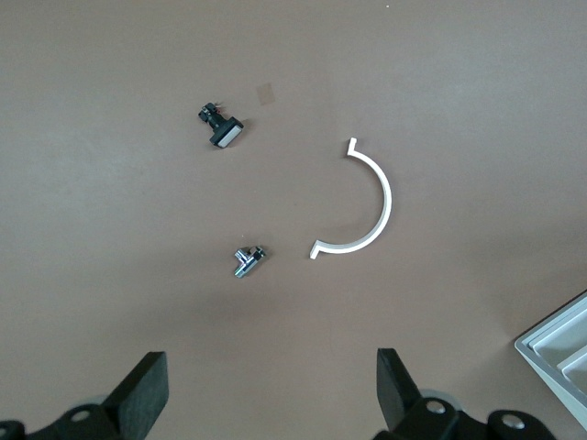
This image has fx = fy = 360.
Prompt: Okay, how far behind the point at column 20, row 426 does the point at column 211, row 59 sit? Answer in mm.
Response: About 436 mm

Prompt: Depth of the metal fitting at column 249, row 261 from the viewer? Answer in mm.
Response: About 563 mm

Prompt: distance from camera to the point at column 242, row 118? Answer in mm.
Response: About 546 mm

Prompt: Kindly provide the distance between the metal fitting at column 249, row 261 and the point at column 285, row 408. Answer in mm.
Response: About 278 mm

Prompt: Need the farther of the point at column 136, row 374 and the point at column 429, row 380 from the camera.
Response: The point at column 429, row 380

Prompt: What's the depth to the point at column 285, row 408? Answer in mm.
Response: About 623 mm

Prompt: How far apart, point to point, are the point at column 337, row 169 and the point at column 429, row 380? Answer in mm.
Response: About 390 mm

